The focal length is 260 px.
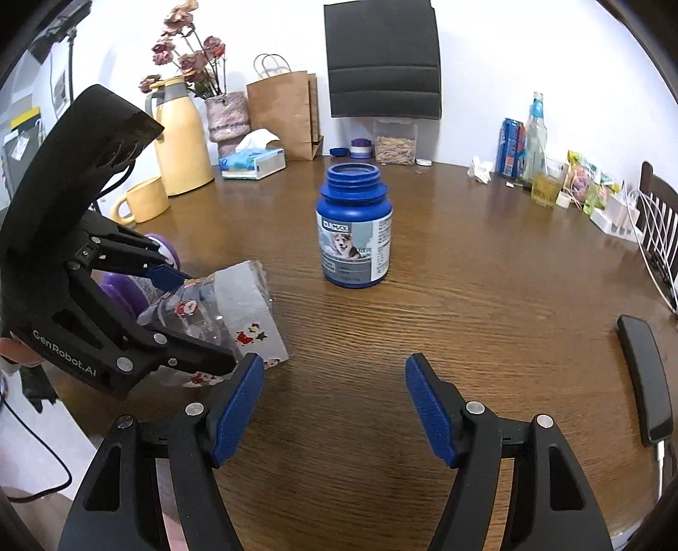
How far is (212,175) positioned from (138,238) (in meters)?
0.532

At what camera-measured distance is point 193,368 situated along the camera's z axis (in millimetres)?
113

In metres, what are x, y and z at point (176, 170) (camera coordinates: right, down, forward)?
(-0.383, -0.283, 0.498)

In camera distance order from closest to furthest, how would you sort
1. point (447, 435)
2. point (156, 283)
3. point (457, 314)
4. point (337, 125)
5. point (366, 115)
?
point (447, 435)
point (156, 283)
point (457, 314)
point (366, 115)
point (337, 125)

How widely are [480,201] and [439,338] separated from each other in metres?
0.331

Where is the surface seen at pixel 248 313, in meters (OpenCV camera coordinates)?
(-0.048, 0.014, 0.137)

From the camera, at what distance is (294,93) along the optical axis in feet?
1.796

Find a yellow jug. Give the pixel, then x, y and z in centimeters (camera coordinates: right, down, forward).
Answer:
(180, 140), at (-36.5, -34.7, 46.2)

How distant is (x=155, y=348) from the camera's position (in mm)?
94

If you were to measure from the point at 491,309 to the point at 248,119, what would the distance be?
2.590ft

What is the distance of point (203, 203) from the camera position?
0.456 metres

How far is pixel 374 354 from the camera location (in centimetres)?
17.9

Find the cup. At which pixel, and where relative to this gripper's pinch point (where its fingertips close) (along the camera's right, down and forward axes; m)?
[229, 314], offset (-0.060, -0.022, 0.006)

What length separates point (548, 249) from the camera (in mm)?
275

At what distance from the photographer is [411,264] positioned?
257 mm

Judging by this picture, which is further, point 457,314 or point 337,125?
point 337,125

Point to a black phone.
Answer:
[646, 377]

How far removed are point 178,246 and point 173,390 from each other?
0.791 feet

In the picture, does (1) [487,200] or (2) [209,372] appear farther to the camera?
(1) [487,200]

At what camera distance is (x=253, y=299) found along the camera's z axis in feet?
0.456
